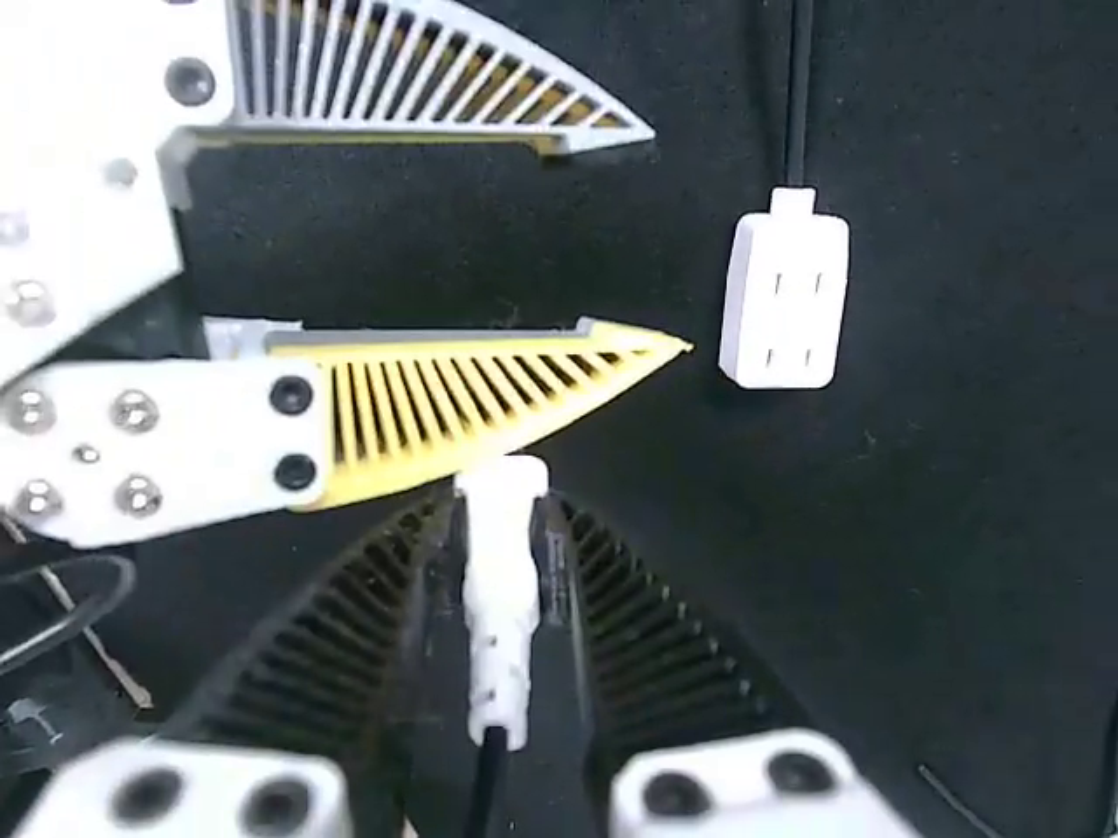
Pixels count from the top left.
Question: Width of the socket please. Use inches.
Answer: 1.3 inches

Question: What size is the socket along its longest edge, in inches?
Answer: 2.3 inches

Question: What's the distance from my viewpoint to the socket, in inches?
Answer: 9.1 inches

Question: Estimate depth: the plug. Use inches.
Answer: 4.8 inches

